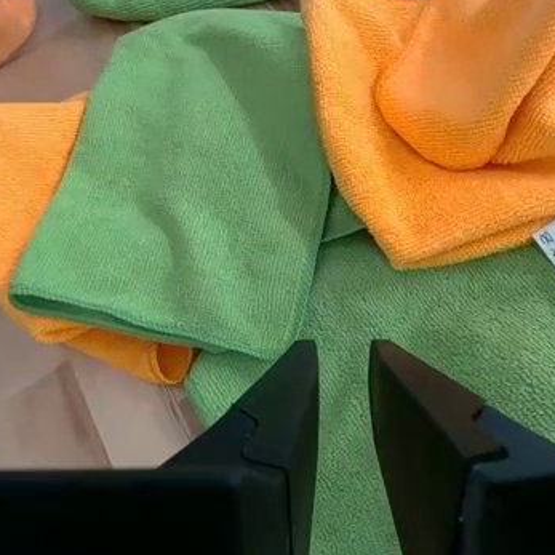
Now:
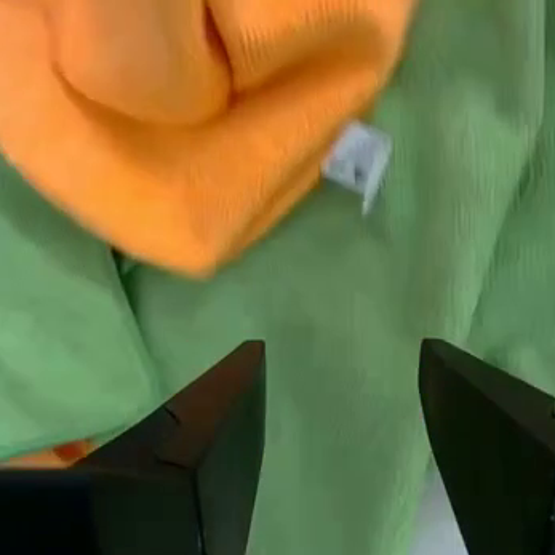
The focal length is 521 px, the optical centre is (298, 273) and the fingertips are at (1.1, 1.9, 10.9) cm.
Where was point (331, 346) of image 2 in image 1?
[489, 359]
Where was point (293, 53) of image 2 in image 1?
out of view
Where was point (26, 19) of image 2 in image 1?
[366, 60]
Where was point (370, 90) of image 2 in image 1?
out of view
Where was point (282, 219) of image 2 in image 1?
[481, 257]
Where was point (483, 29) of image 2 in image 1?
out of view
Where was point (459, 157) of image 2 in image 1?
out of view
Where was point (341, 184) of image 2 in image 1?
[543, 251]
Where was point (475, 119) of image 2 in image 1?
out of view
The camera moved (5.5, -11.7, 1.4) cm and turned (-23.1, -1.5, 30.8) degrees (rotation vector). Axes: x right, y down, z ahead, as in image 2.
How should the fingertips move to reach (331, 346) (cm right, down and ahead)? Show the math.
Match in image 1: (489, 359)
Lens distortion: small
Without the rotation = (489, 359) rotated by (23.1, 1.5, -30.8) degrees = (475, 32)
Shift in y = 32 − 346 = -314 px
Pixels from centre = 32 − 273 = -241 px
Depth = (focal length × move down − pixels from centre × move ahead) / shift = (521 × (-11.7) − (-241) × 1.4) / (-314) = (-6095.7 − (-337.4)) / (-314) = -5758.3 / (-314) = 18.3 cm
Right of the camera = (x − centre x) × depth / focal length = (331 − 298) × 18.3 / 521 = 1.2 cm
Down from the camera = (y − centre y) × depth / focal length = (346 − 273) × 18.3 / 521 = 2.6 cm
Offset = (right, down, depth) − fingertips = (1.2, 2.6, 18.3) − (1.1, 1.9, 10.9) = (0.1, 0.7, 7.4) cm
Between the fingers? no
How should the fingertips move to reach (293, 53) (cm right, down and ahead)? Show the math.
Match in image 1: out of view, so can't triangulate
Estimated depth ≈ 15.9 cm
Right of the camera = (x − centre x) × depth / focal length = (293 − 298) × 15.9 / 521 = -0.2 cm
Down from the camera = (y − centre y) × depth / focal length = (53 − 273) × 15.9 / 521 = -6.7 cm
Offset = (right, down, depth) − fingertips = (-0.2, -6.7, 15.9) − (1.1, 1.9, 10.9) = (-1.3, -8.6, 5.0) cm
Between the fingers? no
